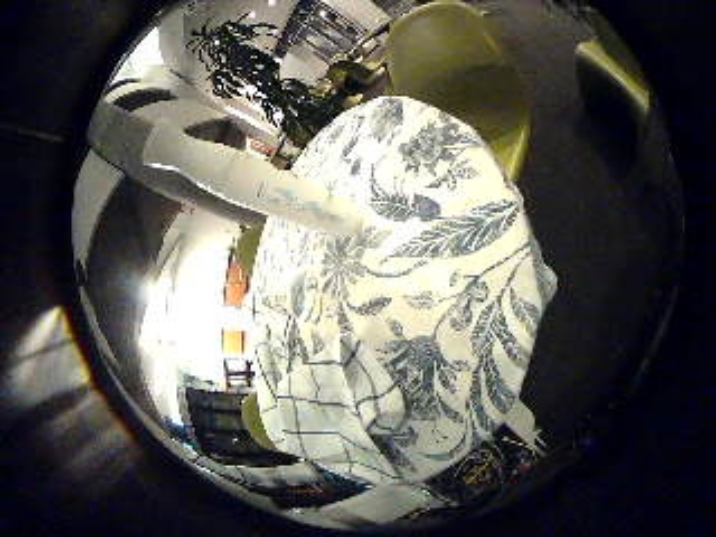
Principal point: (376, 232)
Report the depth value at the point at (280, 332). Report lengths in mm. 233mm
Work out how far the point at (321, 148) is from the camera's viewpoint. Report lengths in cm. 42.6cm
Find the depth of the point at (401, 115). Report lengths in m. 0.224m
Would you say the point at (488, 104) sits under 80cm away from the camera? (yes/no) yes
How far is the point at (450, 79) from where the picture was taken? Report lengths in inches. 15.7in
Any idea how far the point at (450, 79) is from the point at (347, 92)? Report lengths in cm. 275.7cm
